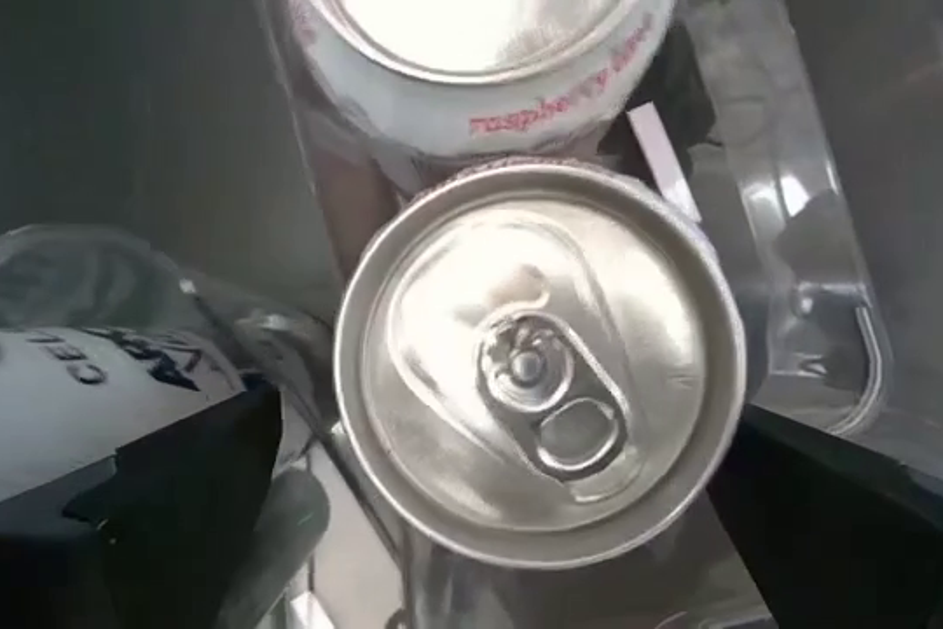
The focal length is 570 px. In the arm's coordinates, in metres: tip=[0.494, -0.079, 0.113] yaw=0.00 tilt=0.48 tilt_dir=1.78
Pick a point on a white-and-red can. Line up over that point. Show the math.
White-and-red can: at (538, 364)
Where the gripper would land: (487, 420)
Error right in the image ≈ 0.009 m
Error up in the image ≈ 0.010 m
Image right, in the arm's axes = (cos(yaw), sin(yaw)) = (cos(0.00), sin(0.00)) = (1.000, 0.000)
Image up, in the arm's axes = (-sin(yaw), cos(yaw)) = (0.000, 1.000)
Move = error right * image right + error up * image up = 0.009 * (1.000, 0.000) + 0.010 * (0.000, 1.000) = (0.009, 0.010) m
New position = tip + move = (0.494, -0.079) + (0.009, 0.010) = (0.503, -0.069) m
Length of the move = sqrt(0.009^2 + 0.010^2) = 0.013 m
Lined up to begin with (within 0.02 m)? 0.013 < 0.02, so yes
